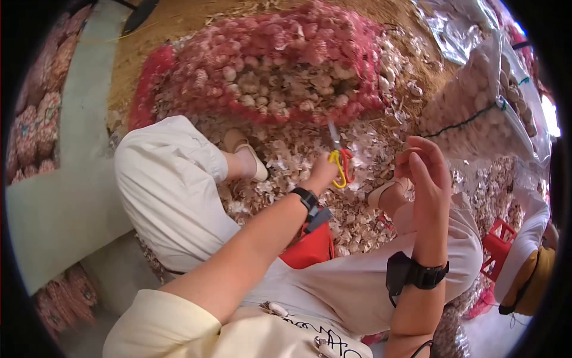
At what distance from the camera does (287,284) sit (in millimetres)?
310

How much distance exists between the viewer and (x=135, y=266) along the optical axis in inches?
35.19

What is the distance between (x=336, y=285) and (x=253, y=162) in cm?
44.0

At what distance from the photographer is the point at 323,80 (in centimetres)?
47.2

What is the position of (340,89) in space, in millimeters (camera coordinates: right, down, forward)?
(182, -302, 525)

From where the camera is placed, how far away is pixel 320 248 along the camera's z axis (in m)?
0.46

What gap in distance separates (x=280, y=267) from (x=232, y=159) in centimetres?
32.1

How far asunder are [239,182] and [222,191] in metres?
0.08

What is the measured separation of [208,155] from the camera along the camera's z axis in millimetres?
385

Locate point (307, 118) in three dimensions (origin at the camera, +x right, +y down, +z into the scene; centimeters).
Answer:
(7.8, -22.3, 61.5)

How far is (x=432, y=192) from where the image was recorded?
166mm

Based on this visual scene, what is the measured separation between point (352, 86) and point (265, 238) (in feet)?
1.68

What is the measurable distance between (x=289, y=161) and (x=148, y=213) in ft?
1.57

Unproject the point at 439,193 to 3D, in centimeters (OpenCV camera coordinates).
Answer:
(18.5, 1.3, 16.3)

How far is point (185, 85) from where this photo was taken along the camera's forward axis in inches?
19.07

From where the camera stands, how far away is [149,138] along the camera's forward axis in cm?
27.3

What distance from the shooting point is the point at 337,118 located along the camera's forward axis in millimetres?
556

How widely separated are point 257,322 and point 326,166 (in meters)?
0.37
